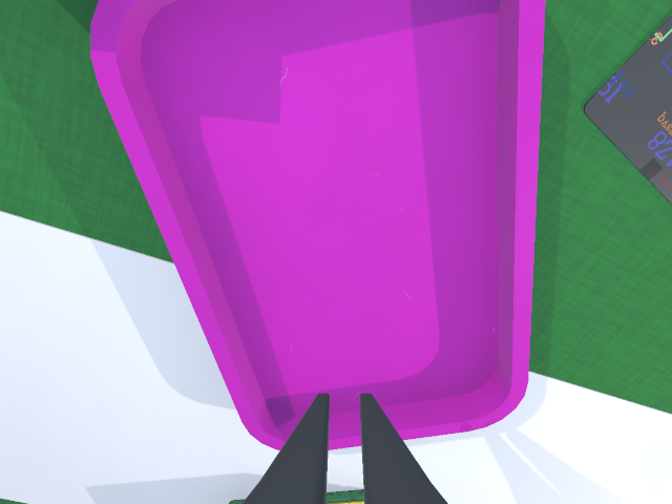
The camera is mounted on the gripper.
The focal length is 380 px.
Q: How far is pixel column 578, row 326 to the tray seen at column 341, row 195, in cm? Use a full sentence.
A: The tray seen at column 341, row 195 lies at a distance from pixel column 578, row 326 of about 13.3 cm.
Q: How far away from the viewer does the tray seen at column 341, row 195 sit, in cm? Use a full sentence.
A: Looking through the camera, the tray seen at column 341, row 195 is about 14.9 cm away.
Q: Compute the norm of the vector from pixel column 354, row 272 to pixel column 373, row 106. (in cm) Use a full sentence.
A: In the real scene, pixel column 354, row 272 and pixel column 373, row 106 are separated by 6.8 cm, point to point.
Q: Answer this for the image: pixel column 578, row 326 closer to the camera than pixel column 596, row 188? Write 1 for yes and 0 for no.
A: 0
Q: Tell me the distance from the camera to pixel column 166, row 434. (in cm) Use a full sentence.
A: The z-distance from the camera to pixel column 166, row 434 is 21.2 cm.
Q: What is the distance between pixel column 596, row 188 and pixel column 574, row 336, measured point to point, in cm? Use a full sentence.
A: In the real scene, pixel column 596, row 188 and pixel column 574, row 336 are separated by 7.6 cm, point to point.
